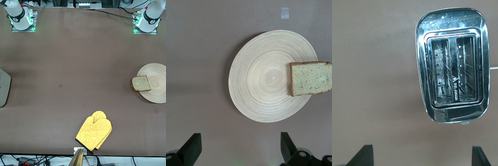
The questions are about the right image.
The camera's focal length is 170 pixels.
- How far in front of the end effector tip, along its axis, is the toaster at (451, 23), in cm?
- 19.5 cm
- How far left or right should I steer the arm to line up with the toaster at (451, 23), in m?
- right 0.046 m
